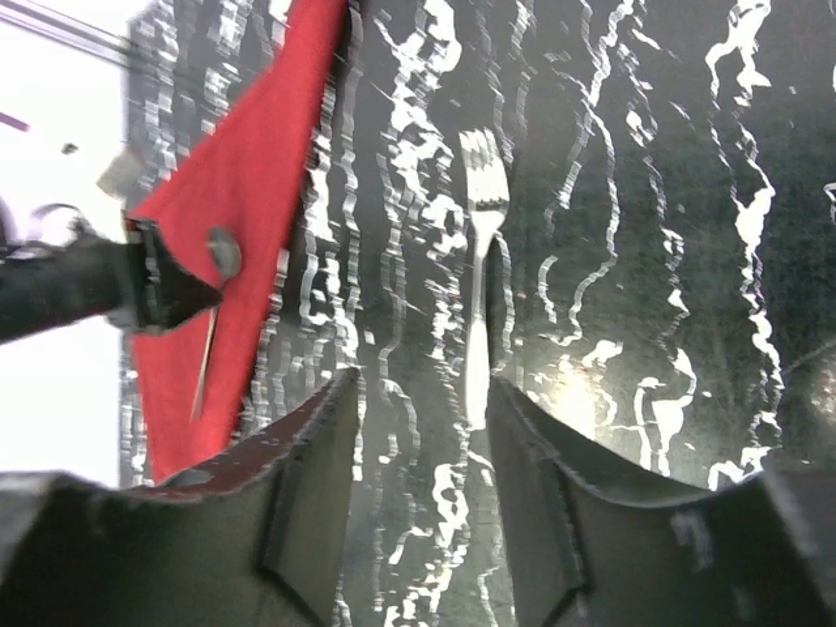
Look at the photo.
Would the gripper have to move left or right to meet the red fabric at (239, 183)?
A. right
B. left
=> B. left
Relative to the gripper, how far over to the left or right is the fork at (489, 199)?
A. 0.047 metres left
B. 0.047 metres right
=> B. 0.047 metres right
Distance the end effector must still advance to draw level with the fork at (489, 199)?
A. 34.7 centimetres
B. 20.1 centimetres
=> B. 20.1 centimetres
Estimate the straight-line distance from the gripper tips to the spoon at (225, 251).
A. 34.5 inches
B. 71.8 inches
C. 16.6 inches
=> C. 16.6 inches
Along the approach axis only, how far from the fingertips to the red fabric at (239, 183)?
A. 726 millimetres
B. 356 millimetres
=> B. 356 millimetres
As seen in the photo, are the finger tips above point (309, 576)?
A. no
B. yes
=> B. yes
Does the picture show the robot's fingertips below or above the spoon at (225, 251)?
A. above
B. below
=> B. below
